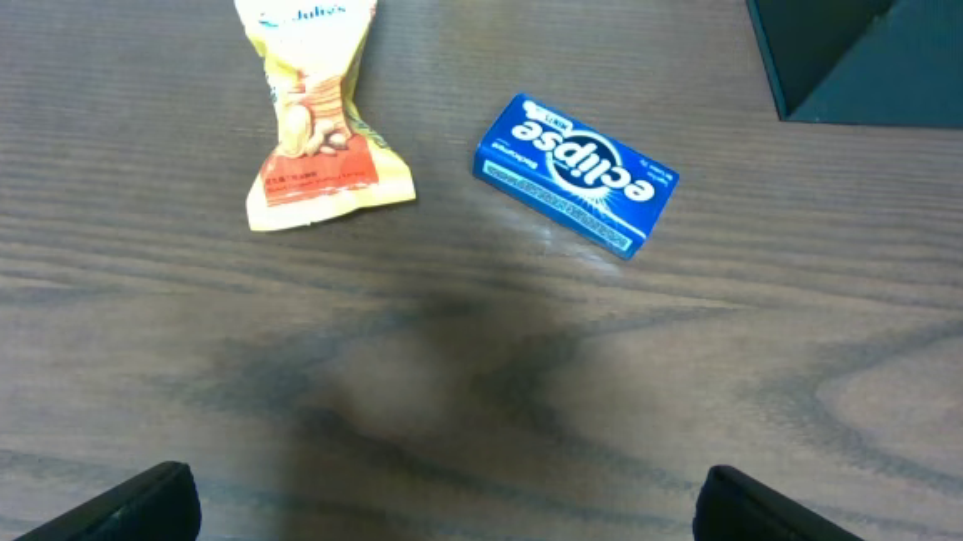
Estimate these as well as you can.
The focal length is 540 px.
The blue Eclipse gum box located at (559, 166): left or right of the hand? right
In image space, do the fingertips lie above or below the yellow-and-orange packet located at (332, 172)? below
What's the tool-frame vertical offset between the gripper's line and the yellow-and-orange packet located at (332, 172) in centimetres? up by 2.4 centimeters
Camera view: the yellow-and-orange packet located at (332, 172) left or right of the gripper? left
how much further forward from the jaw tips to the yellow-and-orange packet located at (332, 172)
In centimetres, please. about 14.0 centimeters
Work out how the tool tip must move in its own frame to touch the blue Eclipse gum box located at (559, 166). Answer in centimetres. right by 4.7 centimeters, up by 2.6 centimeters, forward by 14.7 centimeters
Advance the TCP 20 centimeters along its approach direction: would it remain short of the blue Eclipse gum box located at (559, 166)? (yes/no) no
